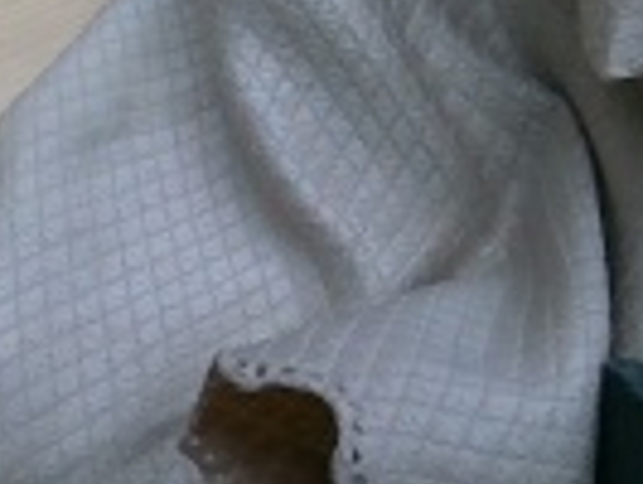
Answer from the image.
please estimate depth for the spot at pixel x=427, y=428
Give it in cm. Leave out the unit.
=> 8.1
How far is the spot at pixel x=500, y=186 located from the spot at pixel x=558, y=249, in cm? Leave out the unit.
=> 1.0
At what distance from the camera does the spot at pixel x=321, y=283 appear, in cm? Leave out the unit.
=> 10.5
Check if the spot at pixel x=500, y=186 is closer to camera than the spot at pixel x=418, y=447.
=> no
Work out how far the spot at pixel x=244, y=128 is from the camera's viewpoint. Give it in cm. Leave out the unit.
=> 10.9
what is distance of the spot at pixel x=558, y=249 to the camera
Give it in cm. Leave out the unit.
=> 9.9
